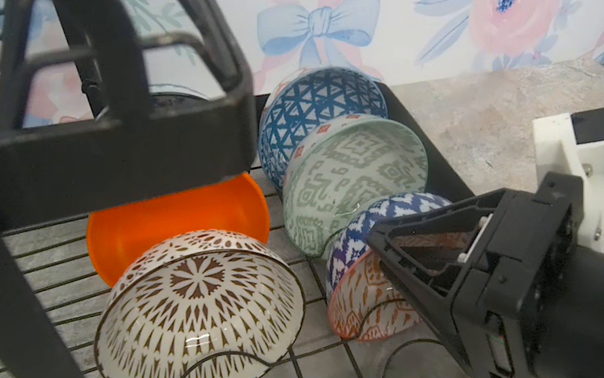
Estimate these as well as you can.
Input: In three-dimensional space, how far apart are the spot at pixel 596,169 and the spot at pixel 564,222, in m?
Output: 0.057 metres
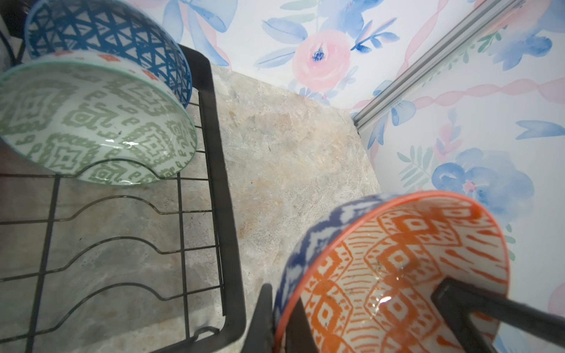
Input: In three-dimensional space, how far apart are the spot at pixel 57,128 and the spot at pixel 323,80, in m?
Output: 0.460 metres
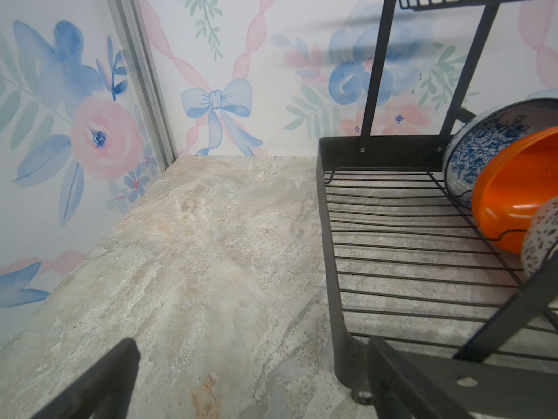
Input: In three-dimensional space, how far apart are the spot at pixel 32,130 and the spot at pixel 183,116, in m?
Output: 0.256 metres
